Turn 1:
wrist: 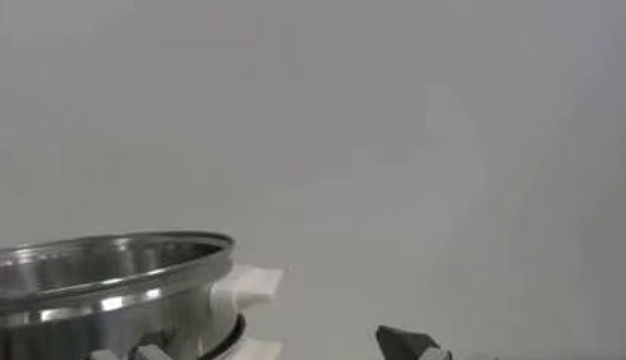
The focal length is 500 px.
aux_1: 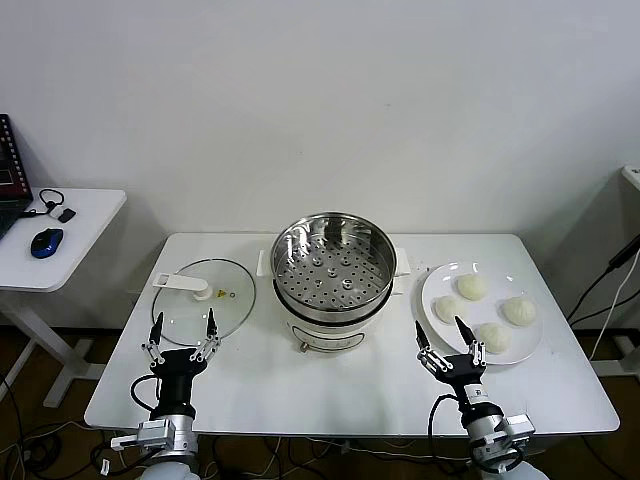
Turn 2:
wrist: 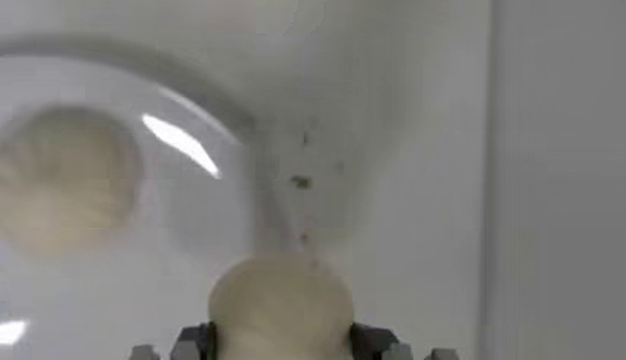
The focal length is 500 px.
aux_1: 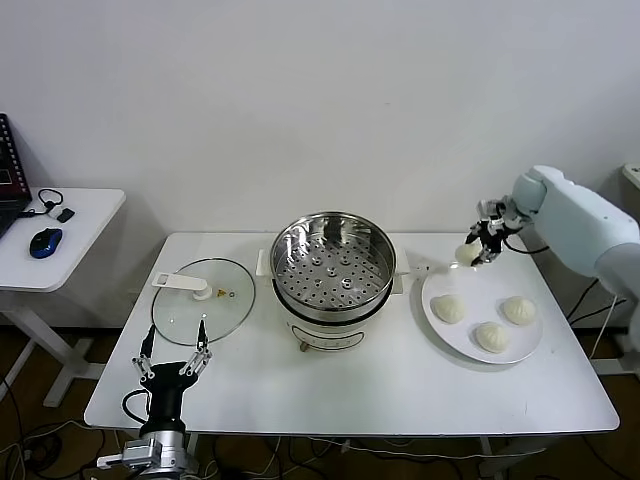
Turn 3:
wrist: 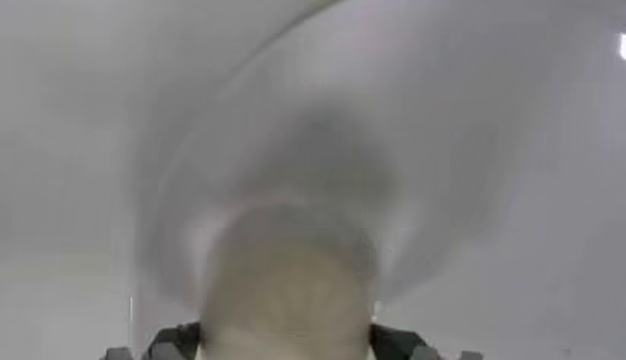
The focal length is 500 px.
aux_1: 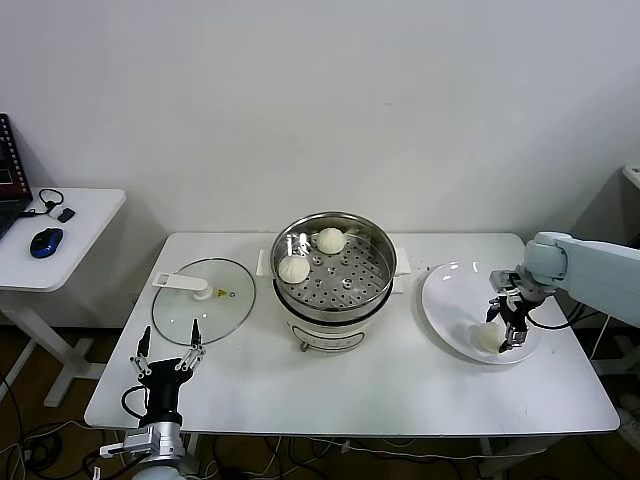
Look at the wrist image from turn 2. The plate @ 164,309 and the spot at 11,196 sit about 12.5 centimetres from each other.
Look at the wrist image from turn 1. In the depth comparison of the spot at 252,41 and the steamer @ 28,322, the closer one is the steamer @ 28,322.
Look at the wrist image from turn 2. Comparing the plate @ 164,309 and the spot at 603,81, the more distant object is the spot at 603,81.
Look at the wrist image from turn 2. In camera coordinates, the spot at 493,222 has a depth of 44.8 centimetres.
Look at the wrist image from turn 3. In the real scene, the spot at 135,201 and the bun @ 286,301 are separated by 9.1 centimetres, point to point.
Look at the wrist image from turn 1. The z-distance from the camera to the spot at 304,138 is 67.0 centimetres.
